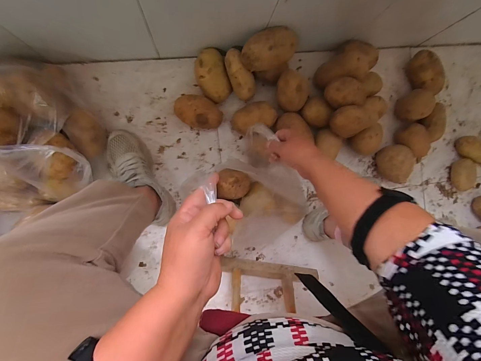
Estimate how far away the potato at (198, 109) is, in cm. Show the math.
Opposite edges: (173, 108), (223, 114)
Physical span: about 12.4 cm
Span in pixels = sqrt((223 - 173)^2 + (114 - 108)^2) = 50 px
Focal length: about 250 px
Distance = focal length * physical span / span in pixels = 250 * 12.4 / 50 = 62.0 cm
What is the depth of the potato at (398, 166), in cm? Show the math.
Opposite edges: (374, 162), (416, 162)
Physical span: about 11.7 cm
Span in pixels = 416 - 374 = 42 px
Distance = focal length * physical span / span in pixels = 250 * 11.7 / 42 = 69.6 cm
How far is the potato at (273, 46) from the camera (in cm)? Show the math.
Opposite edges: (242, 62), (296, 34)
Physical span: about 13.8 cm
Span in pixels = sqrt((296 - 242)^2 + (62 - 34)^2) = 61 px
Distance = focal length * physical span / span in pixels = 250 * 13.8 / 61 = 56.6 cm
